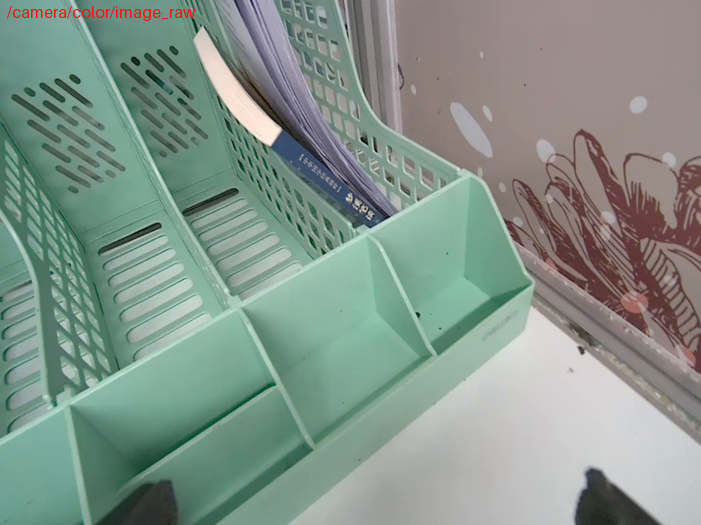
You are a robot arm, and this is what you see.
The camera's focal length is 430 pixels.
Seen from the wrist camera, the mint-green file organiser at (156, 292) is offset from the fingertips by 179 millimetres to the left.
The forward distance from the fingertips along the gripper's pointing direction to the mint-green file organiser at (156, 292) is 240 millimetres.
